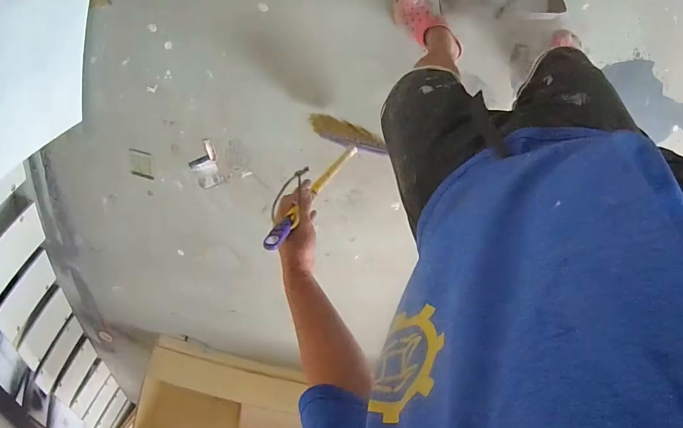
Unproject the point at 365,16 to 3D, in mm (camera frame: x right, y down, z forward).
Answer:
(36, -596, 1108)

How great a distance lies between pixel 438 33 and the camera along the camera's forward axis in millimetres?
1029

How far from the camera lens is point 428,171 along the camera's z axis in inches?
21.76

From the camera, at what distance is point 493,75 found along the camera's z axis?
1136 millimetres

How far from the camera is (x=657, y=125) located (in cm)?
113.6

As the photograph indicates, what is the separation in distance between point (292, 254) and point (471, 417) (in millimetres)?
402

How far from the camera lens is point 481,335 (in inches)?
8.39

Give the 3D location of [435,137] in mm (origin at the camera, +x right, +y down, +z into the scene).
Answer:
(139, -116, 579)

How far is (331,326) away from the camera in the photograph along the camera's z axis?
0.51 meters

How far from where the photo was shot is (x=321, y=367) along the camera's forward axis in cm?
47.6

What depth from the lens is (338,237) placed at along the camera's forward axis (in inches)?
73.06

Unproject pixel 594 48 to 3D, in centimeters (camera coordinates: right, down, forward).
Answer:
(79.6, -57.9, 103.8)

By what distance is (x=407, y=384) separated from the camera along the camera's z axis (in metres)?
0.25
